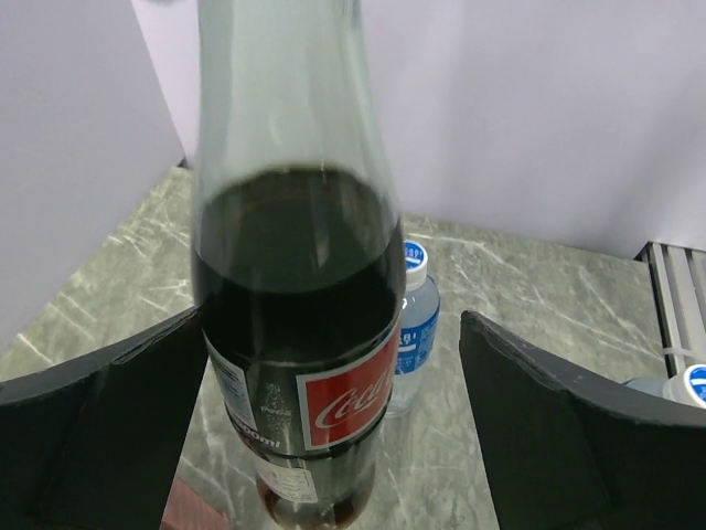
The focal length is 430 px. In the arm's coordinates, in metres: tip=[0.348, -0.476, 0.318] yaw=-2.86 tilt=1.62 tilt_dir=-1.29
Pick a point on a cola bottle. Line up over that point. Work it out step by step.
Cola bottle: at (280, 306)
Going straight down, the gripper lands at: (349, 522)
Gap right in the image ≈ -0.011 m
Gap up in the image ≈ -0.024 m (measured parallel to the ground, though from here the point appears above the landing spot)
Image right, in the arm's axes = (cos(yaw), sin(yaw)) = (cos(-2.86), sin(-2.86)) = (-0.961, -0.278)
Image up, in the arm's axes = (-sin(yaw), cos(yaw)) = (0.278, -0.961)
Move = gap right × image right + gap up × image up = -0.011 × (-0.961, -0.278) + (-0.024) × (0.278, -0.961) = (0.004, 0.026) m
Goal = tip + move = (0.348, -0.476) + (0.004, 0.026) = (0.352, -0.450) m
Length of the move = √(0.004² + 0.026²) = 0.026 m
Lined up before moving (within 0.02 m)? 0.026 ≥ 0.02, so no
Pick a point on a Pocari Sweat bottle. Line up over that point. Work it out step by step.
Pocari Sweat bottle: at (423, 300)
Going straight down, the gripper lands at: (349, 522)
Gap right in the image ≈ 0.054 m
Gap up in the image ≈ 0.104 m
Image right, in the arm's axes = (cos(yaw), sin(yaw)) = (cos(-2.86), sin(-2.86)) = (-0.961, -0.278)
Image up, in the arm's axes = (-sin(yaw), cos(yaw)) = (0.278, -0.961)
Move = gap right × image right + gap up × image up = 0.054 × (-0.961, -0.278) + 0.104 × (0.278, -0.961) = (-0.023, -0.115) m
Goal = tip + move = (0.348, -0.476) + (-0.023, -0.115) = (0.325, -0.591) m
Length of the move = √((-0.023)² + (-0.115)²) = 0.117 m
Lined up before moving (within 0.02 m)? 0.117 ≥ 0.02, so no
